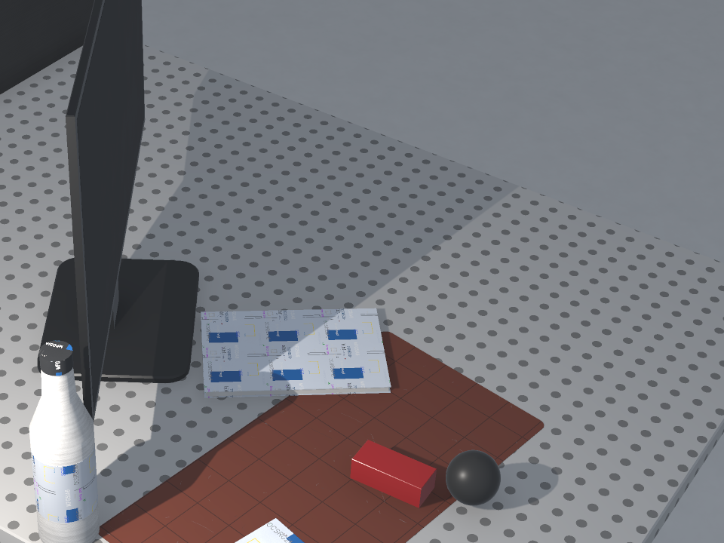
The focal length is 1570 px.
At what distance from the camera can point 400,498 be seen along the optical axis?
5.322 feet

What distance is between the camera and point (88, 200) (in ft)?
4.729

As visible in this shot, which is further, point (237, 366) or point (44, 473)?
point (237, 366)

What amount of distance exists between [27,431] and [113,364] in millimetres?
130

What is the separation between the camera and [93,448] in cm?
149.1

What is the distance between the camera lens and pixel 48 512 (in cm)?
151.1

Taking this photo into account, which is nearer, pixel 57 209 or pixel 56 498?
pixel 56 498

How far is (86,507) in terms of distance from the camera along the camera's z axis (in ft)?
4.979

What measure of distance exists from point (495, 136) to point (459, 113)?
0.440 feet

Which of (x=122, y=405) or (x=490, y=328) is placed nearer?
(x=122, y=405)

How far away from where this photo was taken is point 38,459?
1476 mm

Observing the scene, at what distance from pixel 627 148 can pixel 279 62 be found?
96.1 cm

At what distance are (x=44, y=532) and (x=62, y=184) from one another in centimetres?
63.8

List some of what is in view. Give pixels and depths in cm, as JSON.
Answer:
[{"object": "block", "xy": [393, 473], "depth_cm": 161.4}, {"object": "book", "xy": [292, 353], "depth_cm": 178.8}]

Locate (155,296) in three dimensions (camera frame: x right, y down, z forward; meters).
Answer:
(-0.244, 0.030, 1.855)

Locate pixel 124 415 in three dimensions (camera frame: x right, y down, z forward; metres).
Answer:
(-0.257, 0.156, 1.702)

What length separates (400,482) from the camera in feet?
5.282

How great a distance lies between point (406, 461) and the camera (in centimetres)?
163.0
